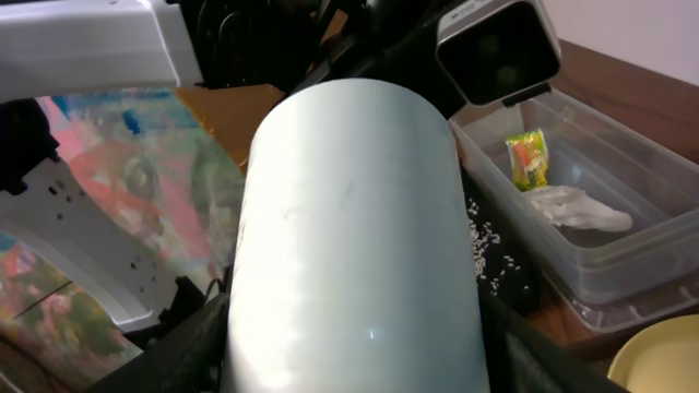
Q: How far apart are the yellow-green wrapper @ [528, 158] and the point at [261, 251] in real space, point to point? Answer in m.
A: ~0.521 meters.
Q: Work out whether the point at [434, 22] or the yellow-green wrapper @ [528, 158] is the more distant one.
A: The yellow-green wrapper @ [528, 158].
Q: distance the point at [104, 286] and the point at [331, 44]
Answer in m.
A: ~0.321 meters.
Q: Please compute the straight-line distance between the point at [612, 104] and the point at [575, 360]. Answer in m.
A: ~0.634 meters.
